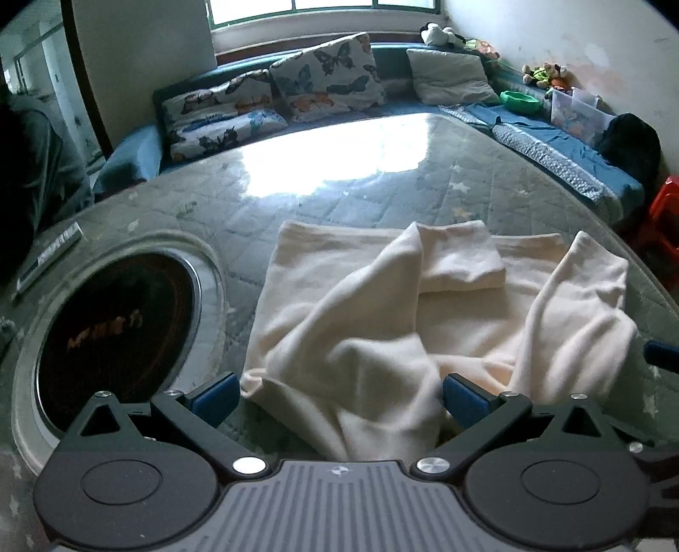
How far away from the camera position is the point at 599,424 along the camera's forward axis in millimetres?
61

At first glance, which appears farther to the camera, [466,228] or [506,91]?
[506,91]

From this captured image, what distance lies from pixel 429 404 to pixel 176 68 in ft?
6.65

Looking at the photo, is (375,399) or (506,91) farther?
(506,91)

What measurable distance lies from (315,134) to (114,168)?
0.97 m

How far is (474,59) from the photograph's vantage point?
1.59 metres

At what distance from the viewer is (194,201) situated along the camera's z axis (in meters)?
0.39

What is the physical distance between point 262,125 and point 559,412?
1613mm

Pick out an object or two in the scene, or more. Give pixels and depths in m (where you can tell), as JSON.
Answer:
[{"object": "round dark burner", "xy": [119, 327], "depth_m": 0.259}, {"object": "quilted grey table", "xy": [323, 204], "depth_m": 0.347}, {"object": "flat remote-like bar", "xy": [47, 255]}, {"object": "cream knit garment", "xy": [382, 306], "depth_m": 0.206}]

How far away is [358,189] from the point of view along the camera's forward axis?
0.36 m

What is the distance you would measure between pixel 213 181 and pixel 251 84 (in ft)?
4.57

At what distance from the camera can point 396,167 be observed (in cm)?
39.4

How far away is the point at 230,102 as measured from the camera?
4.475 ft

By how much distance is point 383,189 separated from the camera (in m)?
0.36

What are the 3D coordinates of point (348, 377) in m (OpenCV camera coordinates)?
(0.004, 0.045, 0.179)

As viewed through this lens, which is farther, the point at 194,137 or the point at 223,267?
the point at 194,137

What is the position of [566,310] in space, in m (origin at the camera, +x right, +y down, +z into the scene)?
(0.173, 0.009, 0.199)

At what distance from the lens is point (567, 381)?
156mm
